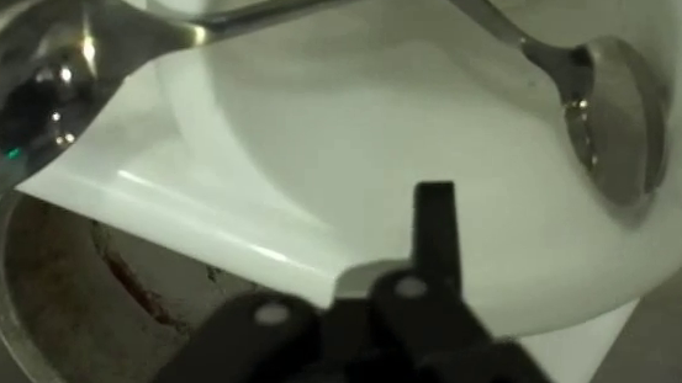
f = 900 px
what is distance of the spot at pixel (233, 28) to the camera
192mm.
Depth of the overhanging silver spoon at (67, 64) from the viewer?
174mm.
which one is more distant the spot at pixel (646, 319) or the spot at pixel (537, 310)
The spot at pixel (646, 319).
